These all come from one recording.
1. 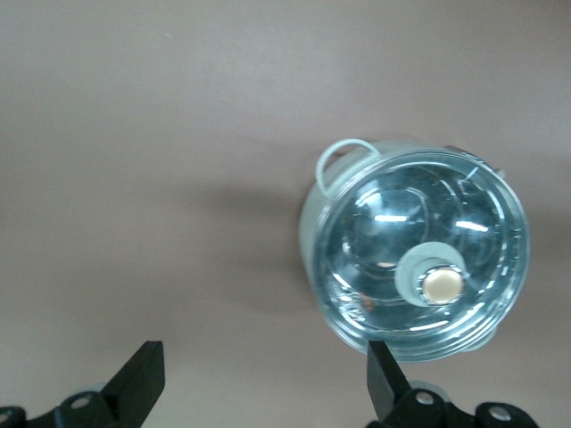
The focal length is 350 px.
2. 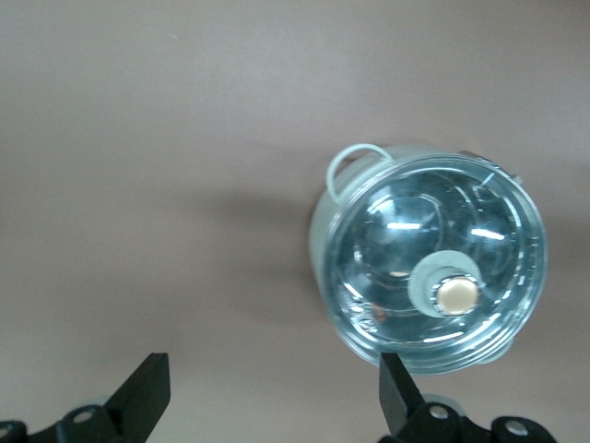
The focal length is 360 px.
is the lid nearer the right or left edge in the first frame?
right
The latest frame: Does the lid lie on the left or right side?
right
